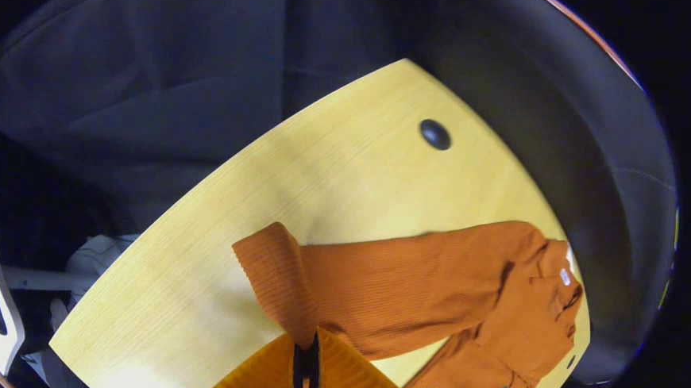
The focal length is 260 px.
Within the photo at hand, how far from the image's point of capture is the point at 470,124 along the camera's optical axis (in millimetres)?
388

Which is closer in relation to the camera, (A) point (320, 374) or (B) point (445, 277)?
(A) point (320, 374)

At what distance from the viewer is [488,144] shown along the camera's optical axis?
38.2 centimetres

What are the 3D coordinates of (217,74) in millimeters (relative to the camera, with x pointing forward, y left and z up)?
(432, 252, 297)

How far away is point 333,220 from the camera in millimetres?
260

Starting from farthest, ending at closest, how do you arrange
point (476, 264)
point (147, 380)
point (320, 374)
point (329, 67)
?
point (329, 67) → point (476, 264) → point (147, 380) → point (320, 374)

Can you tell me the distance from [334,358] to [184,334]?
0.596 ft

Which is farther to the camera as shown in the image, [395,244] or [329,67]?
[329,67]

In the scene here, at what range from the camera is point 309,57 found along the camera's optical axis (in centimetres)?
47.7

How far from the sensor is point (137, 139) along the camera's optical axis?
488mm

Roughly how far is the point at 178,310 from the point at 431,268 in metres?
0.275

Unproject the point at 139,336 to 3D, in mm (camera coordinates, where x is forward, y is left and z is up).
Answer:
(154, 208, -160)

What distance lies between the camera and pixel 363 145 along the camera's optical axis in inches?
12.16

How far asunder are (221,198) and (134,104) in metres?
0.434

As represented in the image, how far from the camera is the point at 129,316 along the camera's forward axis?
0.160 m

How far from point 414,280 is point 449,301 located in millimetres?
57

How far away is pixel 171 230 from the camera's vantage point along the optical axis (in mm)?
211

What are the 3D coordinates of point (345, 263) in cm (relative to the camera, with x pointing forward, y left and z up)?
(24.4, -0.1, -7.7)

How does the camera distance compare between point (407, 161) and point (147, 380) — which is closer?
point (147, 380)

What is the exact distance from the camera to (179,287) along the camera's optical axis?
0.628 ft

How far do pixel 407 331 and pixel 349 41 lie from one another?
1.784 feet

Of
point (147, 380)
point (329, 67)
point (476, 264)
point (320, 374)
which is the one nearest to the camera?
point (320, 374)

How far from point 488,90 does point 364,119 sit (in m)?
0.221
